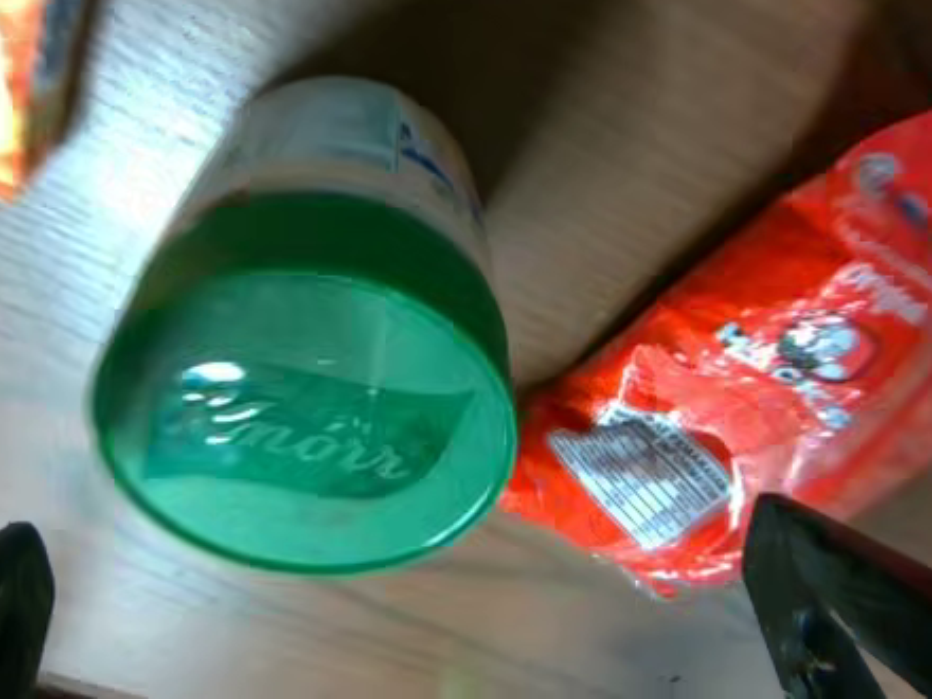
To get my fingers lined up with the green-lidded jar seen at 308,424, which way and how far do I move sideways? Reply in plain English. With respect to the gripper tips, the lateral displacement of the green-lidded jar seen at 308,424 is 1.1cm left.
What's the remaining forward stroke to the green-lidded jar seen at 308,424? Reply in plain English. Ignoring sideways offset, the green-lidded jar seen at 308,424 is ahead of the fingertips along the tool axis by 1.7cm.
